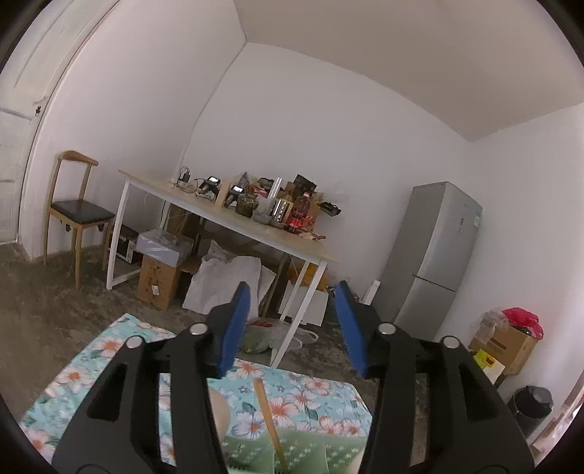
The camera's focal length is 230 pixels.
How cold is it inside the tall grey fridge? I can't tell the temperature inside the fridge from a photo.
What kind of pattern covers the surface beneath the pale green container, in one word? Floral
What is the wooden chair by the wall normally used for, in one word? Sitting
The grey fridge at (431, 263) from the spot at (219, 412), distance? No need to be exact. approx. 6 ft
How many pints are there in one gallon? 8 pints
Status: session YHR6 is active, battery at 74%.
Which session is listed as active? Session YHR6
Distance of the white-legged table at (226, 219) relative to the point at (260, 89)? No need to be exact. approx. 6 ft
